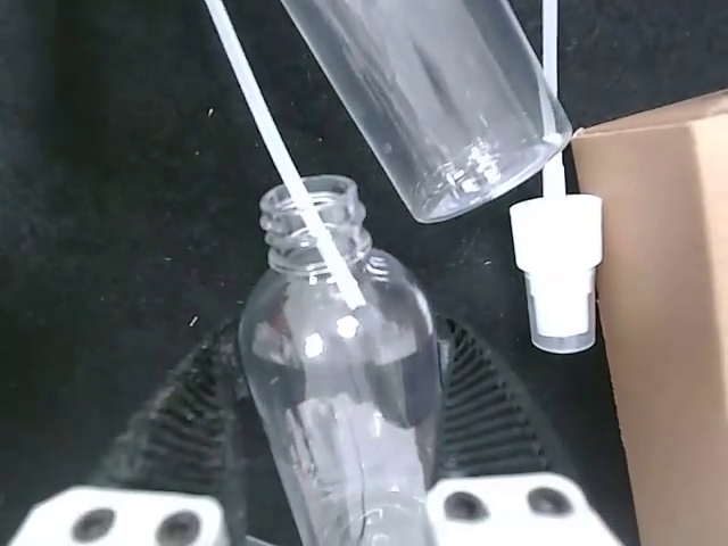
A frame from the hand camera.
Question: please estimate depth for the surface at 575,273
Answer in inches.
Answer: 5.2 in

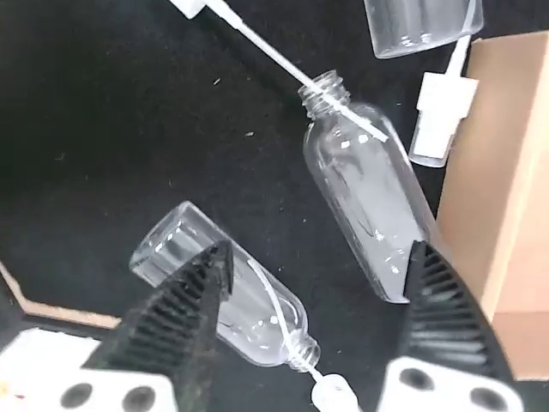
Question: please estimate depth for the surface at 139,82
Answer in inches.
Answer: 6.9 in

